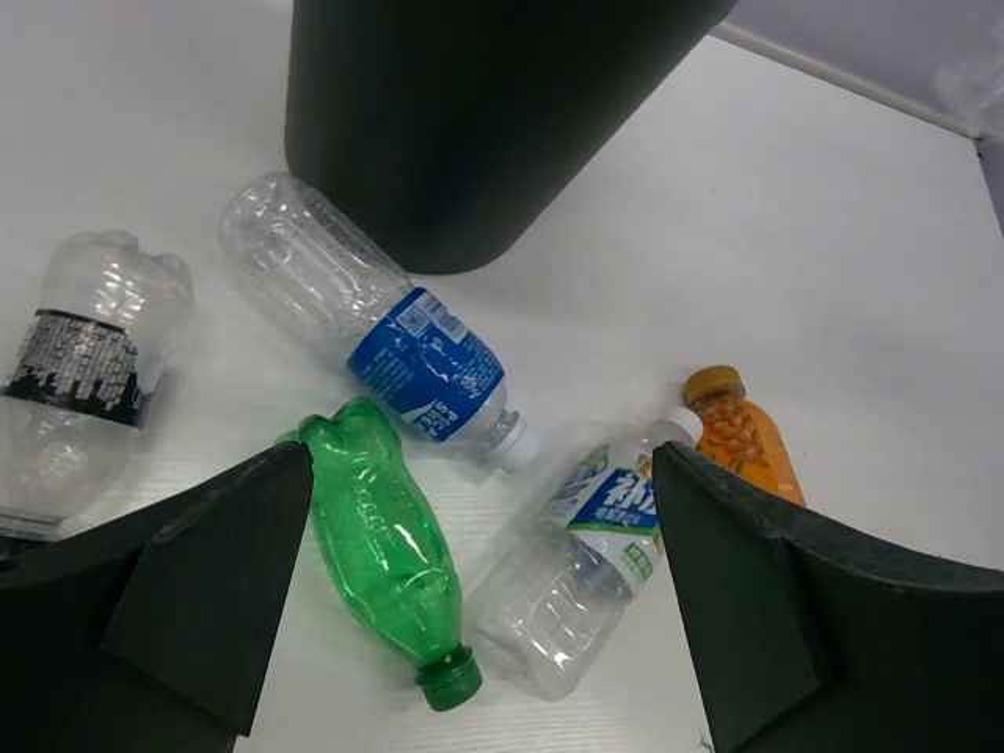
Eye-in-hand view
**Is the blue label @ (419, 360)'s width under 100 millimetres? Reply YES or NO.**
YES

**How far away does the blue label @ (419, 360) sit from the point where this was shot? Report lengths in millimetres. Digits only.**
320

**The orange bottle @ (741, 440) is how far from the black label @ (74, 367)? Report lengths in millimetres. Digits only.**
367

